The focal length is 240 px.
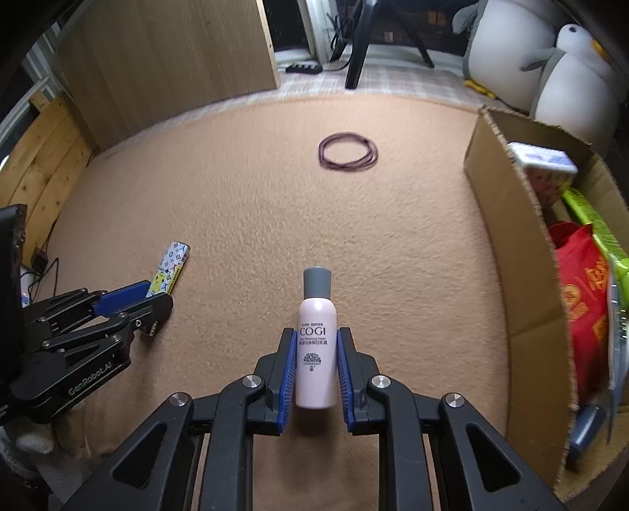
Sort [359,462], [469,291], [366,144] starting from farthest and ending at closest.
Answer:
1. [366,144]
2. [469,291]
3. [359,462]

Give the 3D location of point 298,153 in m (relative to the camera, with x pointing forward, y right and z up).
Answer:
(0.210, -0.016, 0.113)

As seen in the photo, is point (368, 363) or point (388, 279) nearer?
point (368, 363)

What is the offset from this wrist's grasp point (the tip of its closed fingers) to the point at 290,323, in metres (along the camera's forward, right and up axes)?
(0.022, -0.017, 0.004)

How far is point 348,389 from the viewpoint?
0.075 m

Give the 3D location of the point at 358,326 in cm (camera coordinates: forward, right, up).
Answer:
(14.3, 2.6, -3.3)

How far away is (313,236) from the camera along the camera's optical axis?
17.2cm

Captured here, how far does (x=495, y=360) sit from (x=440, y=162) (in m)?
0.167

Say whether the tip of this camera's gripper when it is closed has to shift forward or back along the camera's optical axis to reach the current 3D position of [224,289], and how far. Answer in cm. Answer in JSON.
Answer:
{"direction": "forward", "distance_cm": 4.1}

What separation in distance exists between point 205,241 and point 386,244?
145 mm

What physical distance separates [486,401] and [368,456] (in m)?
0.081

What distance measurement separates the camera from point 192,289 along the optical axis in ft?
0.574

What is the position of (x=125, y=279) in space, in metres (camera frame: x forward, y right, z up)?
(0.197, -0.200, -0.007)

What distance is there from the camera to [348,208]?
0.578 feet

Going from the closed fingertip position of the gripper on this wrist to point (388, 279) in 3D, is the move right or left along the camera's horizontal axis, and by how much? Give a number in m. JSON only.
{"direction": "right", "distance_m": 0.046}

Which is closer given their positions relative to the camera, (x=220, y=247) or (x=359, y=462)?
(x=359, y=462)

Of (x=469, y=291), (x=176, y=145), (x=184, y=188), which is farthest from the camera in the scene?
(x=176, y=145)

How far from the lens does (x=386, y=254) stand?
15.7 centimetres

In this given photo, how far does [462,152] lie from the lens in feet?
0.594

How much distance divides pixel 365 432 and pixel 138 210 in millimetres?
317

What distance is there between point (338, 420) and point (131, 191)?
36.8cm

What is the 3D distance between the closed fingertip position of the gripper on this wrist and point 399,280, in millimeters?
64

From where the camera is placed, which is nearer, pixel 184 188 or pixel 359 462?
pixel 359 462

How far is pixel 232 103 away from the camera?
0.298 m

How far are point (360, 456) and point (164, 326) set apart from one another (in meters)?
0.173

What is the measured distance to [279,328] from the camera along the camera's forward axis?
152 millimetres

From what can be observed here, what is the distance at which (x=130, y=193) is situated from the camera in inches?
10.12
